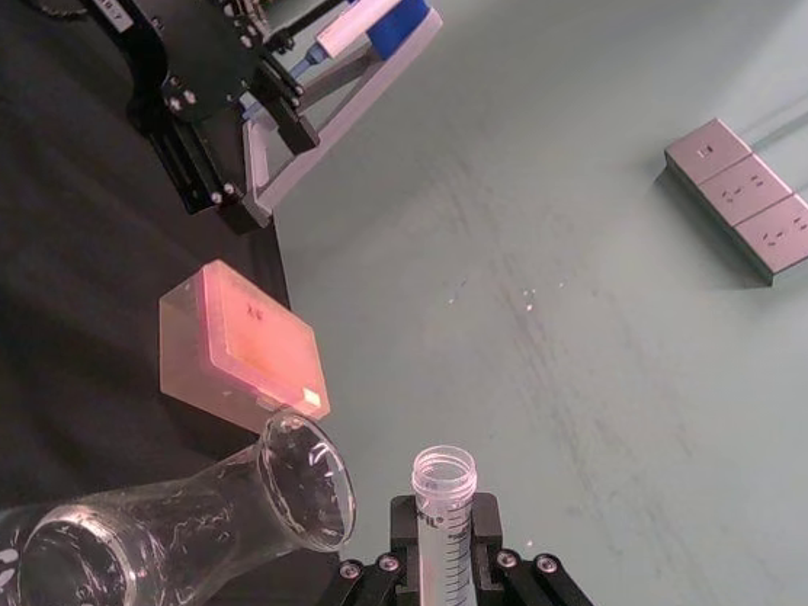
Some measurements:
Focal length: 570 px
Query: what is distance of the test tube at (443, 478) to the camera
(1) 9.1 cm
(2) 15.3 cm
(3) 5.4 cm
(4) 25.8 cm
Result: (2) 15.3 cm
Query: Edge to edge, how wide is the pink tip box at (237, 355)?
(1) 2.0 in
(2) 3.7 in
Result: (2) 3.7 in
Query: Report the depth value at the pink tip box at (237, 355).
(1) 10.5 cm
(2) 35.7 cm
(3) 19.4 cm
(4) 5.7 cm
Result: (2) 35.7 cm
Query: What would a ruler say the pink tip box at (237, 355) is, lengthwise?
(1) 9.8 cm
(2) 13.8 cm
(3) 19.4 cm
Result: (2) 13.8 cm
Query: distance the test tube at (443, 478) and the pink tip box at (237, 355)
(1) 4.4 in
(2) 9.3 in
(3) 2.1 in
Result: (2) 9.3 in
